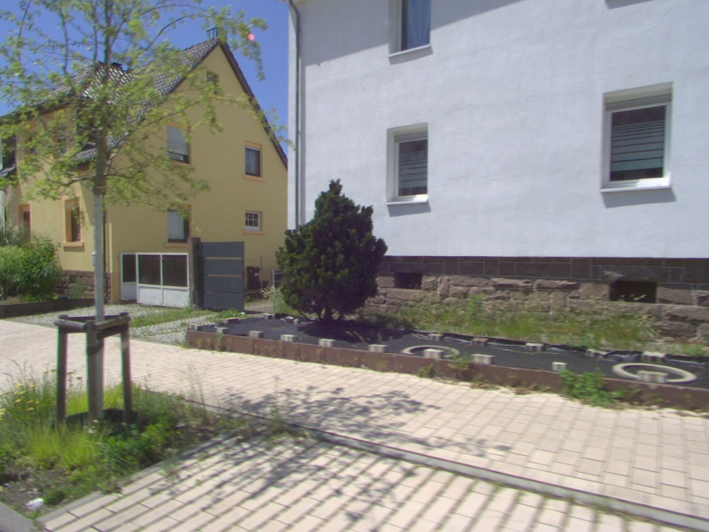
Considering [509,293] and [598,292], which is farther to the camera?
[509,293]

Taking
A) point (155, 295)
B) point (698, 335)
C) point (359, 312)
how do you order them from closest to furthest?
1. point (698, 335)
2. point (359, 312)
3. point (155, 295)

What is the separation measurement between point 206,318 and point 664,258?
9.53 meters

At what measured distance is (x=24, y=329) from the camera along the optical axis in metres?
10.7

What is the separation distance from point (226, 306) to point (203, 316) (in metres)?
0.68

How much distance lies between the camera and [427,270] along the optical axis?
8.93 metres

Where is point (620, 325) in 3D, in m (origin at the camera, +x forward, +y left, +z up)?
(6.93, -3.95, -0.85)

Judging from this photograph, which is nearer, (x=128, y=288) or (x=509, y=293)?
(x=509, y=293)

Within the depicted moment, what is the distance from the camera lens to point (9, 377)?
639 cm

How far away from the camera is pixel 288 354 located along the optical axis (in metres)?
6.90

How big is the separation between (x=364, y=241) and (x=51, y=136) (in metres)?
4.82

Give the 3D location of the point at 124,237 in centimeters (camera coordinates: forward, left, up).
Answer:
(1544, 751, 87)

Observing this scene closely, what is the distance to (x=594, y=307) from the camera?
285 inches

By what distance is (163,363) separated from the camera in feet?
22.8

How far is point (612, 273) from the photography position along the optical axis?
7113 mm

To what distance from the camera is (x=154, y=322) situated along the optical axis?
1131 centimetres

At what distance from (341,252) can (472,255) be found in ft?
8.00

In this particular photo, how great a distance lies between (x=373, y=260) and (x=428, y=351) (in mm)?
2027

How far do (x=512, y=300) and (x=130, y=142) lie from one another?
247 inches

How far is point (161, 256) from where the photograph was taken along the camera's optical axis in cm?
1384

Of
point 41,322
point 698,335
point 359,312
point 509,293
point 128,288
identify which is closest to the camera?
point 698,335

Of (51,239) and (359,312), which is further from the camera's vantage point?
(51,239)

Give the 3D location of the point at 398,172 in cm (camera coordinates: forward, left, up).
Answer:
(948, -88, 180)
